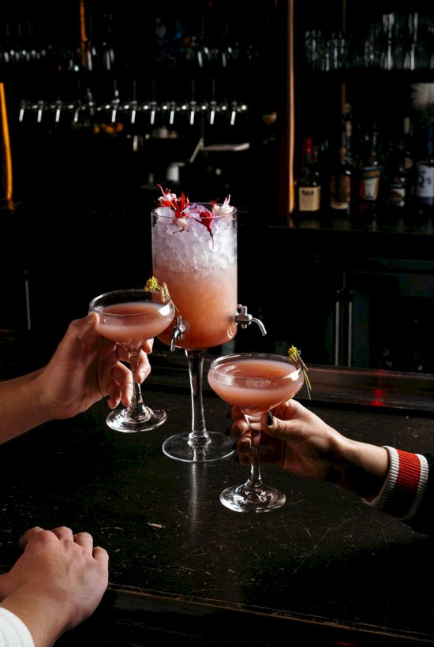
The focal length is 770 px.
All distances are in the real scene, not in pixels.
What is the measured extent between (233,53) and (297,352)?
9.08ft

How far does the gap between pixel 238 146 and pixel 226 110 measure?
36cm

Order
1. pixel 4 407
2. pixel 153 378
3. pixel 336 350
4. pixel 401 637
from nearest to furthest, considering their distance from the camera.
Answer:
pixel 401 637 < pixel 4 407 < pixel 153 378 < pixel 336 350

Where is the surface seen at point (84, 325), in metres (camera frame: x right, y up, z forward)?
(-0.24, 0.00, 1.38)

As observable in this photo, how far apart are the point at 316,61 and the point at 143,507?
2.82m

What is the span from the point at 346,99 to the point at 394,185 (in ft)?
2.14

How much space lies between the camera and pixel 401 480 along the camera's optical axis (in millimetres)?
1190

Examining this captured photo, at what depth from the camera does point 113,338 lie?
144 cm

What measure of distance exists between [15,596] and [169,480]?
1.22ft

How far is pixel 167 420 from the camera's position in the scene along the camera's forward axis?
1585mm

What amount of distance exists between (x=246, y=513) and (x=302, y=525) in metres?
0.09

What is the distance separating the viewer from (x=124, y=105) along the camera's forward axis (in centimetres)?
381

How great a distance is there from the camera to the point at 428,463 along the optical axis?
121 cm

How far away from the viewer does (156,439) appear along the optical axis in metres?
1.50

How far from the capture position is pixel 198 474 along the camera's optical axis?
1365mm

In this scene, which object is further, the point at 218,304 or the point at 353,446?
the point at 218,304

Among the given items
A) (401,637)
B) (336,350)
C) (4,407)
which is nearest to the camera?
(401,637)

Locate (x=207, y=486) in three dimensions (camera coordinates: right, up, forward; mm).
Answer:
(-16, -278, 1321)

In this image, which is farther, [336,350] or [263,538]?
[336,350]

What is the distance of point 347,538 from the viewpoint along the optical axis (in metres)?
1.15

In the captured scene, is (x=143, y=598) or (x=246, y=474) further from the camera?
(x=246, y=474)

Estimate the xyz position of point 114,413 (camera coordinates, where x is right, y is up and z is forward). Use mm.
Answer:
(-216, -188, 1624)

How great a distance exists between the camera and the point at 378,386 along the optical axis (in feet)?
5.48
